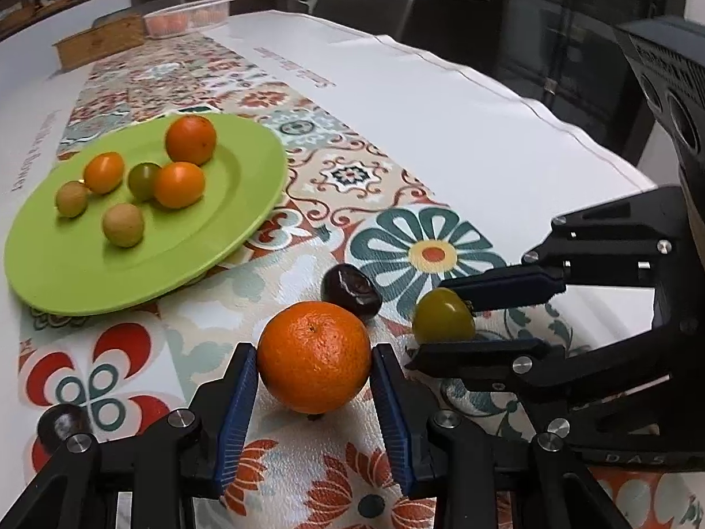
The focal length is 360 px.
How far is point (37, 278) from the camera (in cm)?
16.8
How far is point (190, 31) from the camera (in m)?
0.766
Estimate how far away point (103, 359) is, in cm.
15.3
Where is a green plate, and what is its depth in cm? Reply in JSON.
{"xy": [63, 267], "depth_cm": 18.3}
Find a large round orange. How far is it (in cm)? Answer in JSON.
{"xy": [315, 350], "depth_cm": 10.9}
